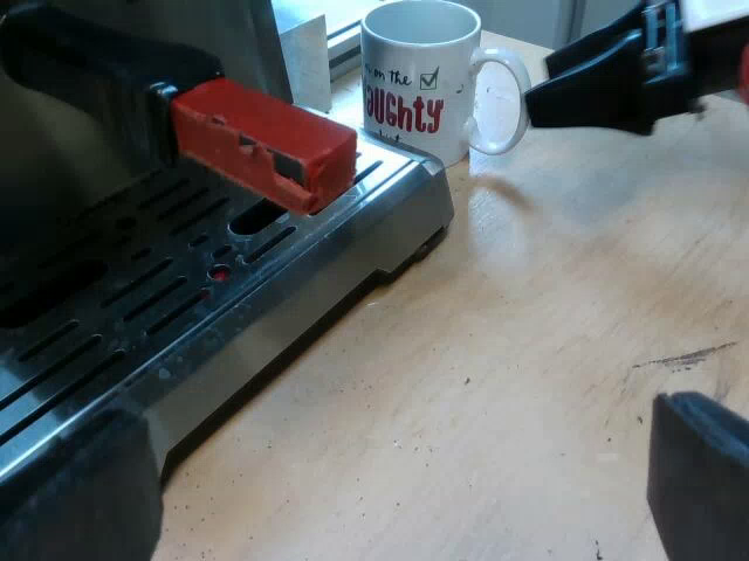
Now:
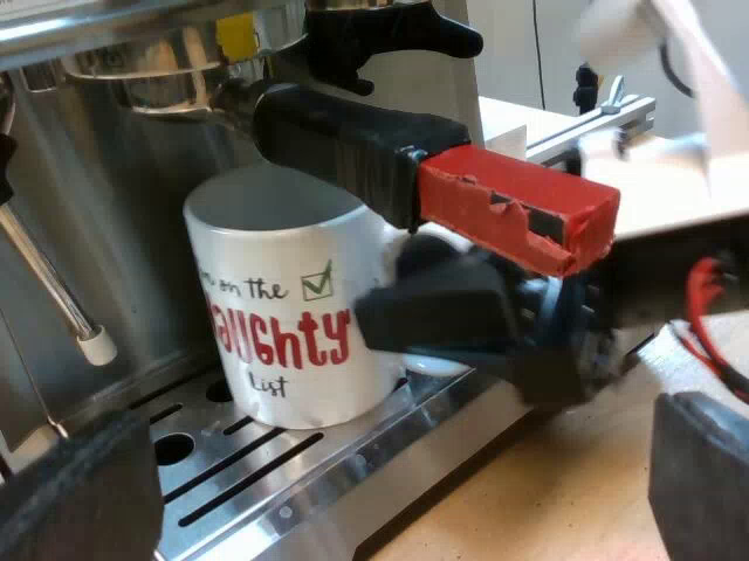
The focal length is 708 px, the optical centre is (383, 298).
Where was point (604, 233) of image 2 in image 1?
[344, 171]
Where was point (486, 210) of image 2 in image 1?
[236, 151]
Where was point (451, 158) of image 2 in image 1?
[203, 94]
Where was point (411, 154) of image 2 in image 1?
[160, 92]
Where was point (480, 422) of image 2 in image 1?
[284, 324]
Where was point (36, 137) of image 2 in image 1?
out of view
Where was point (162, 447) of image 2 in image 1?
out of view
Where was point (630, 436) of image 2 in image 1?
[422, 322]
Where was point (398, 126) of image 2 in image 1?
[148, 58]
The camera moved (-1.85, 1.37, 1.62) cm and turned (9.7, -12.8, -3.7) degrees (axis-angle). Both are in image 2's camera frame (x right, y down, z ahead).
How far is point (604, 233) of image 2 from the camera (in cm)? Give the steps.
In image 1: (344, 171)
Lens distortion: small
Corrected for the turn = (344, 171) rotated by (-9.7, 12.8, 3.7) degrees = (507, 295)
Disparity in x = 507 − 604 = -97 px
Pixels from centre = 507 − 383 = 124 px
Depth = (focal length × move right − pixels from centre × move ahead) ÷ disparity = (708 × (-1.85) − 124 × 1.62) ÷ (-97) = (-1309.8 − 200.88) ÷ (-97) = -1510.68 ÷ (-97) = 15.6 cm
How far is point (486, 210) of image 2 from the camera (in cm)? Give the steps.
In image 1: (236, 151)
Lens distortion: small
Corrected for the turn = (236, 151) rotated by (-9.7, 12.8, 3.7) degrees = (403, 271)
Disparity in x = 403 − 486 = -83 px
Pixels from centre = 403 − 383 = 20 px
Depth = (focal length × move right − pixels from centre × move ahead) ÷ disparity = (708 × (-1.85) − 20 × 1.62) ÷ (-83) = (-1309.8 − 32.4) ÷ (-83) = -1342.2 ÷ (-83) = 16.2 cm
